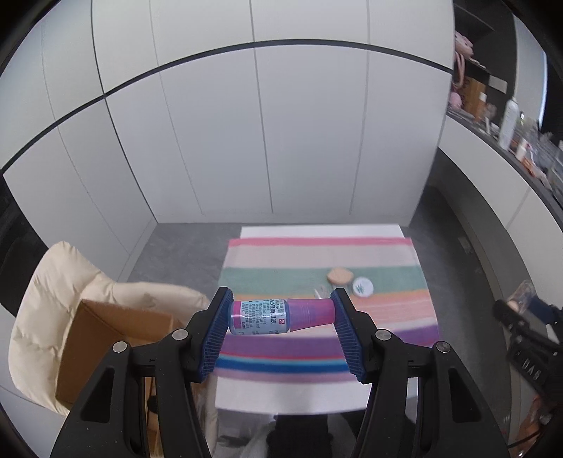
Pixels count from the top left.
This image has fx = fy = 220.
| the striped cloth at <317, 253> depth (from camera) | 0.611m |
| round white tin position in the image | <361, 286> |
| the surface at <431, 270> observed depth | 1.021m |
